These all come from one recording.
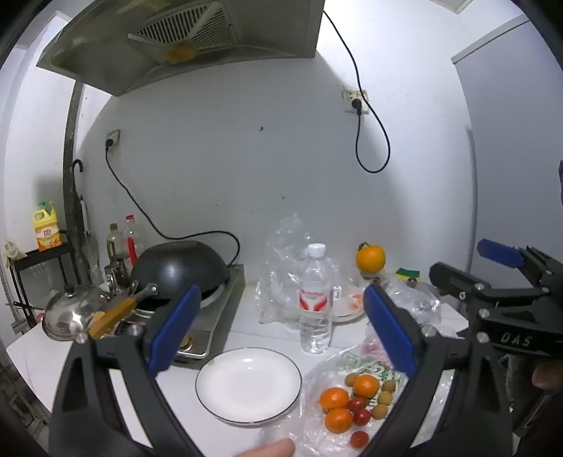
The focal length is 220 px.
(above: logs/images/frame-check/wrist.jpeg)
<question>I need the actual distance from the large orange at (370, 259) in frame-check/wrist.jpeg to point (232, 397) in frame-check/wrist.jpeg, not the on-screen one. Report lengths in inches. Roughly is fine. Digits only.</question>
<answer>20</answer>
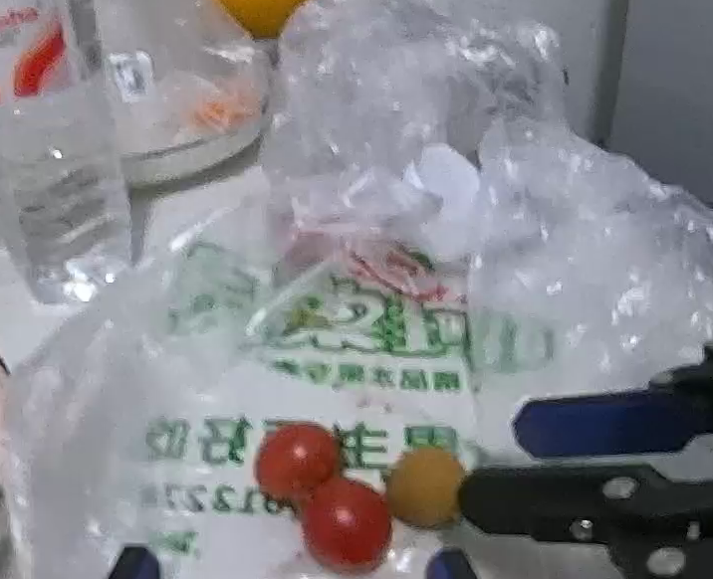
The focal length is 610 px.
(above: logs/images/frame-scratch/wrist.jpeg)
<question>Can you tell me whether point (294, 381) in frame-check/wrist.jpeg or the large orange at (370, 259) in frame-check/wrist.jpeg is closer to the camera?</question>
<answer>point (294, 381) in frame-check/wrist.jpeg</answer>
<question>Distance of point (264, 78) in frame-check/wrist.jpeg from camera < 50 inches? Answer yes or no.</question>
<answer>yes</answer>
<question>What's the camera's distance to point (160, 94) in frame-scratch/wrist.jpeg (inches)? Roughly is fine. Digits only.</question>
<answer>14</answer>
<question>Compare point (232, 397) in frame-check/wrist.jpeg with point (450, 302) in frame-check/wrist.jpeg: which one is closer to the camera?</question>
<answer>point (232, 397) in frame-check/wrist.jpeg</answer>
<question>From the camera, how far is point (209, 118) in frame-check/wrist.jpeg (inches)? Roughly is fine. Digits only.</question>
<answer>26</answer>
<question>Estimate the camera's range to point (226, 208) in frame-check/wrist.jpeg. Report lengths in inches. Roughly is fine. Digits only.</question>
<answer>28</answer>
